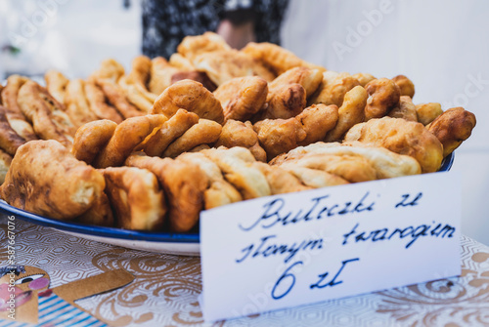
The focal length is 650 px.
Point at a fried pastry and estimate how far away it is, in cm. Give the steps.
Pixel: (358, 147)
Edges: (274, 159), (419, 165)
Size in pixels = √((419 - 274)² + (165 - 159)²) = 145 px
Real size ≈ 11.6 cm
Distance = focal length × real size / size in pixels = 650 × 11.6 / 145 = 52.0 cm
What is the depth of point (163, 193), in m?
0.50
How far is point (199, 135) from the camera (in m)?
0.57
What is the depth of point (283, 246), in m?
0.48
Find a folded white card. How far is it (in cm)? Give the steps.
Pixel: (328, 243)
Edges: (202, 268), (459, 218)
Size in pixels = √((459 - 202)² + (268 - 218)²) = 262 px
Real size ≈ 19.7 cm
Distance = focal length × real size / size in pixels = 650 × 19.7 / 262 = 48.9 cm
